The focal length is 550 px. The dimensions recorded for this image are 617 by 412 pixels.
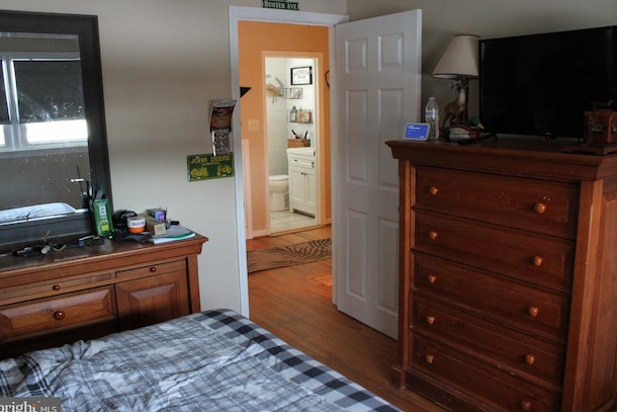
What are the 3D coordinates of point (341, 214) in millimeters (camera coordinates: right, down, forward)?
(235, 58, 3963)

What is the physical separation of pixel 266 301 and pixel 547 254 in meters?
2.54

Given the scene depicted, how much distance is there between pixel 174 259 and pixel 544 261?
178 cm

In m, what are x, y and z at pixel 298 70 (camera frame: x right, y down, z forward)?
(-0.13, -1.80, 7.33)

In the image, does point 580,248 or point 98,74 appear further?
point 98,74

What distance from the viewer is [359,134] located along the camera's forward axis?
3.65m

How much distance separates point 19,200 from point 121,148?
59cm

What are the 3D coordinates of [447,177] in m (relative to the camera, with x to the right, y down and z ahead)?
(0.65, -0.13, 2.59)

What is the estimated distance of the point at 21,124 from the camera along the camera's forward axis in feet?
9.20

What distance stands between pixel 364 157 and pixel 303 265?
6.06 ft

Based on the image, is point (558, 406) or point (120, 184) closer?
point (558, 406)

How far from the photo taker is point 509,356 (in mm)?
2465

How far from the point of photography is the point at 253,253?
18.5 ft

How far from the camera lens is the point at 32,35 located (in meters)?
2.80

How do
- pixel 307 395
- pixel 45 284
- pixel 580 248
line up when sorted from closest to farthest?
pixel 307 395, pixel 580 248, pixel 45 284

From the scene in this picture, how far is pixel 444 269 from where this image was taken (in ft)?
8.81

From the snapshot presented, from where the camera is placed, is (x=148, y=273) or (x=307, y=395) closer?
(x=307, y=395)

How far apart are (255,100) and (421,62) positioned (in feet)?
10.2

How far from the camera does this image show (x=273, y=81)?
7.66 meters

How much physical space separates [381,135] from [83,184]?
1.78 m

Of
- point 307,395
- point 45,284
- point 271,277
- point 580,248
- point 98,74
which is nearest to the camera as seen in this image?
point 307,395

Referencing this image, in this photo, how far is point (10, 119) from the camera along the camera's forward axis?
9.09ft

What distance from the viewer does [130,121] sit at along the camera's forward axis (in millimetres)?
3132
